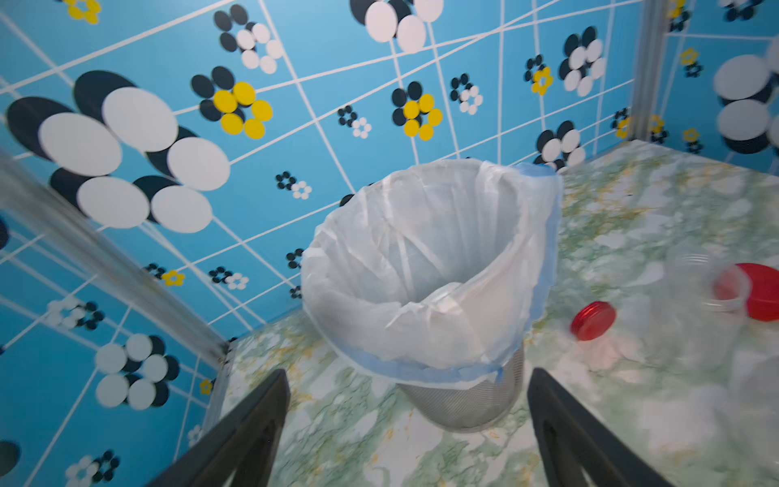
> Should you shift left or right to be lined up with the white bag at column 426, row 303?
right
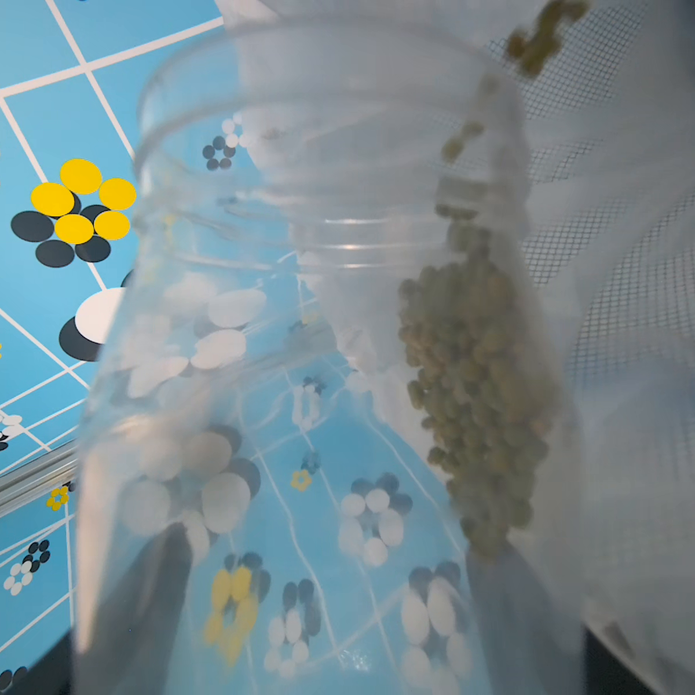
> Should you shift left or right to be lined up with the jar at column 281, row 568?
left
